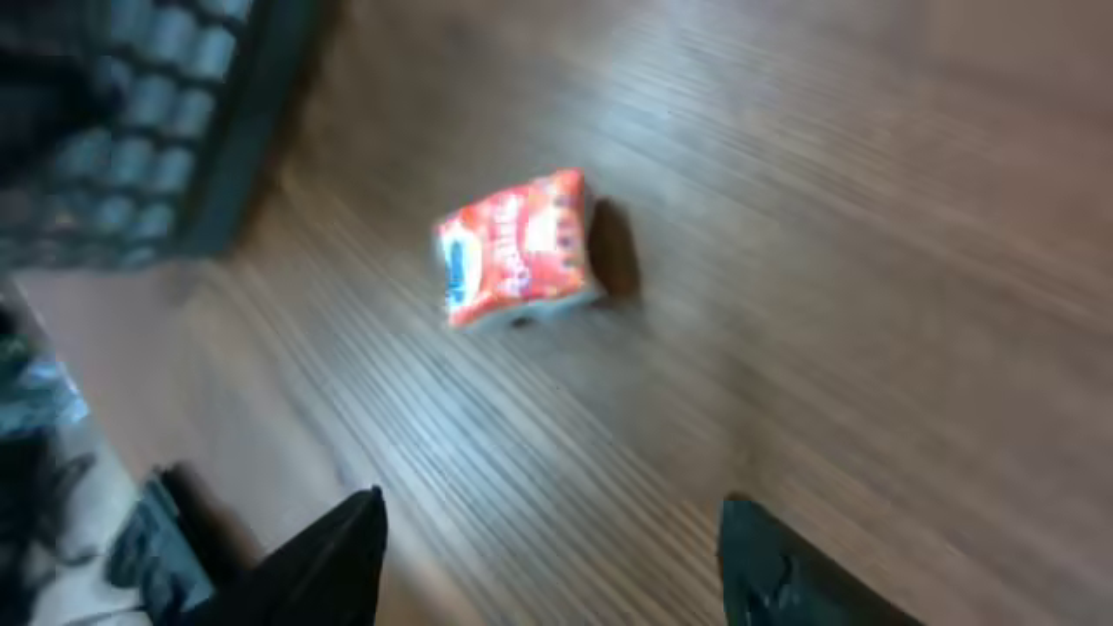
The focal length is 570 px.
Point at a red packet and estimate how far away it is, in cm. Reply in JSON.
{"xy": [512, 240], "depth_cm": 22.3}
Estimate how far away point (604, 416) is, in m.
0.241
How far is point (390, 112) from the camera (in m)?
0.313
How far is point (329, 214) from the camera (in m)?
0.333
